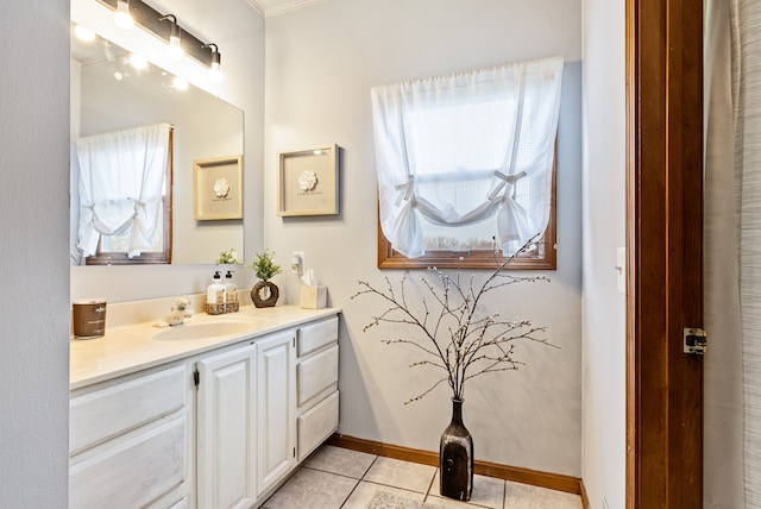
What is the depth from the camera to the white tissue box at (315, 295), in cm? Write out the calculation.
Edges: (299, 297), (327, 297)
Actual span across the line of sight ≈ 16.8 cm
Span in pixels = 327 − 299 = 28 px
Focal length ≈ 360 px
Distance from the camera = focal length × actual span ÷ span in pixels = 360 × 16.8 ÷ 28 = 216.0 cm
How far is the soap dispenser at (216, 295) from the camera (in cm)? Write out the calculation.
Edges: (217, 270), (214, 314)
Actual span across the line of sight ≈ 24.0 cm
Span in pixels = √((217 − 214)² + (314 − 270)²) = 44 px
Distance from the camera = focal length × actual span ÷ span in pixels = 360 × 24.0 ÷ 44 = 196.4 cm
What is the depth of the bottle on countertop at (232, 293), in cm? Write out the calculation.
Edges: (228, 270), (234, 312)
Actual span across the line of sight ≈ 24.1 cm
Span in pixels = √((234 − 228)² + (312 − 270)²) = 42 px
Distance from the camera = focal length × actual span ÷ span in pixels = 360 × 24.1 ÷ 42 = 206.6 cm
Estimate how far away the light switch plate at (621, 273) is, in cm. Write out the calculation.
Edges: (621, 247), (621, 293)
Actual span across the line of sight ≈ 13.1 cm
Span in pixels = 293 − 247 = 46 px
Distance from the camera = focal length × actual span ÷ span in pixels = 360 × 13.1 ÷ 46 = 102.5 cm
